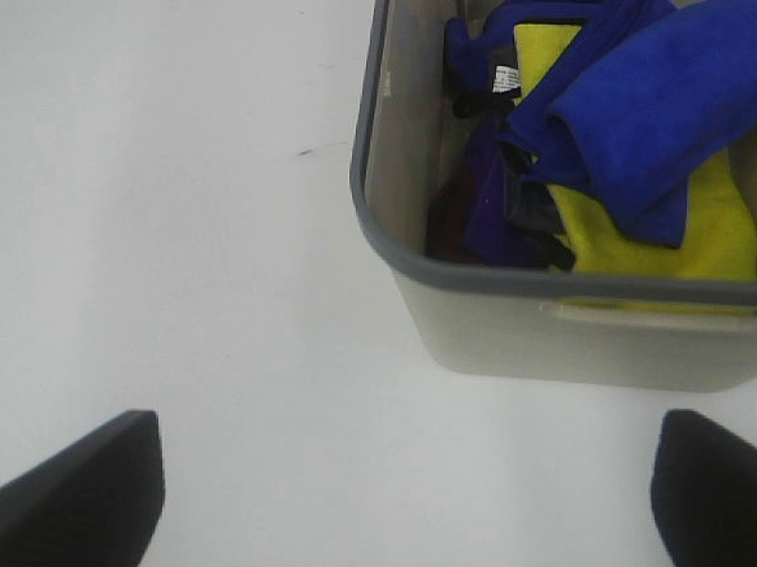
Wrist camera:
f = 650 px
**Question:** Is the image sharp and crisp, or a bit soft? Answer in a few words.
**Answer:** A bit soft

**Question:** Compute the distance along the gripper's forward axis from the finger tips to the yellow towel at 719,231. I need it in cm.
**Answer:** 27.1 centimetres

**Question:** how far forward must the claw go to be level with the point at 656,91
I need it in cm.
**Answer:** 27.5 centimetres

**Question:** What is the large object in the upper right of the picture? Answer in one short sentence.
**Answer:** It is an open plastic bin with a grey rim, holding pieces of fabric.

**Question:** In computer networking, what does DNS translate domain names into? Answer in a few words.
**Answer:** IP addresses

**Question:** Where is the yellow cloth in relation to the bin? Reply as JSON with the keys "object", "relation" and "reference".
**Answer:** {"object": "yellow cloth", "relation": "in", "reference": "bin"}

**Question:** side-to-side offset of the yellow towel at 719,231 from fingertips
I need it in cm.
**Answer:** Right: 19.0 centimetres

